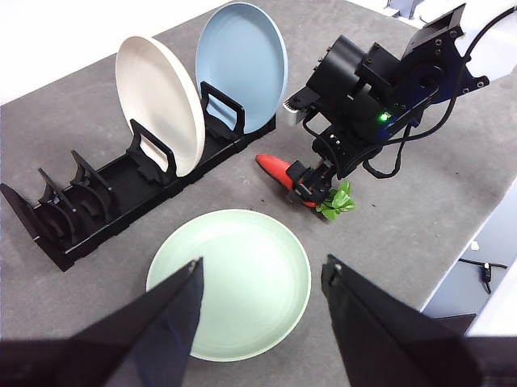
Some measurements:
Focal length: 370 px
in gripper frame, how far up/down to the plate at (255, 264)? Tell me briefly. It's 7 inches down.
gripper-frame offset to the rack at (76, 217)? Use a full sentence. Go 10 inches to the left, 5 inches down and 13 inches forward.
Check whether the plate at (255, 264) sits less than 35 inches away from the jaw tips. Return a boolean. true
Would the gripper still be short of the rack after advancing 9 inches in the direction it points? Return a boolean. true
